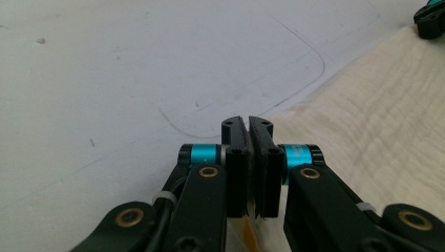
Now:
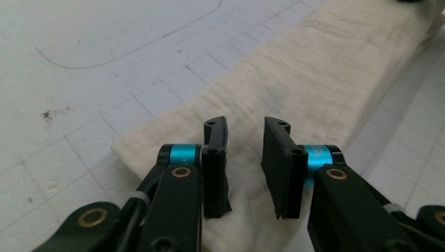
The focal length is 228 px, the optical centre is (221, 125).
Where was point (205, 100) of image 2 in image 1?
hidden
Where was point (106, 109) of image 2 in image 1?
hidden
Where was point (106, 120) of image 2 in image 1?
hidden
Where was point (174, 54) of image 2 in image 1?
[290, 127]
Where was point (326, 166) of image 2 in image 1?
on the gripper
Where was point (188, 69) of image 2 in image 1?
hidden
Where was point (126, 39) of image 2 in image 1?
[241, 105]
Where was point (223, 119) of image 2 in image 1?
on the gripper
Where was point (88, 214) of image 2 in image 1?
on the gripper
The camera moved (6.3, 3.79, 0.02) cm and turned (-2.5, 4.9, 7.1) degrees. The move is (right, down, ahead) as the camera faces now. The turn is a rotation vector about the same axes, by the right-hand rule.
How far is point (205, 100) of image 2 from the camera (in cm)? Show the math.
Match in image 1: hidden, so can't triangulate
Depth ≈ 11.6 cm
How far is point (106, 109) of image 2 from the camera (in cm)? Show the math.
Match in image 1: hidden, so can't triangulate
Depth ≈ 12.3 cm
